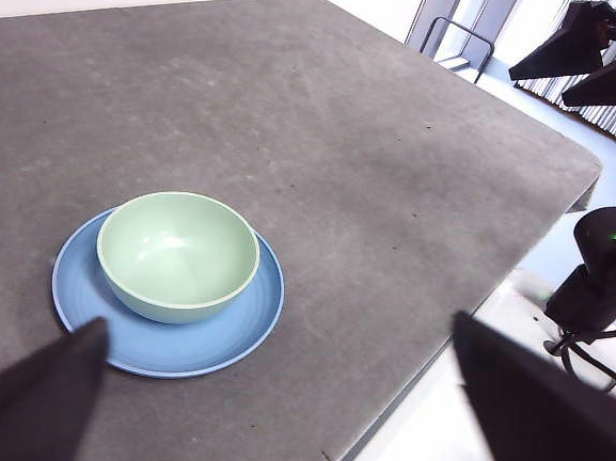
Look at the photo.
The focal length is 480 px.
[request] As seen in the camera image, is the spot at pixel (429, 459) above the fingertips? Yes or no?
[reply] no
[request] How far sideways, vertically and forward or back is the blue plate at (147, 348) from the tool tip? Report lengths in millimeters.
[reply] 111 mm left, 174 mm down, 228 mm forward
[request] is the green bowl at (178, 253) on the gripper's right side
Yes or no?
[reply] no
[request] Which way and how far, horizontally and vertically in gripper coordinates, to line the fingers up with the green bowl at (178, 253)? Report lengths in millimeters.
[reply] 102 mm left, 134 mm down
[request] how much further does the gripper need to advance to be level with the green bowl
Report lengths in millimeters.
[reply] roughly 324 mm
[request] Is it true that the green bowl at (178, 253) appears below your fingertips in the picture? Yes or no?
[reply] no
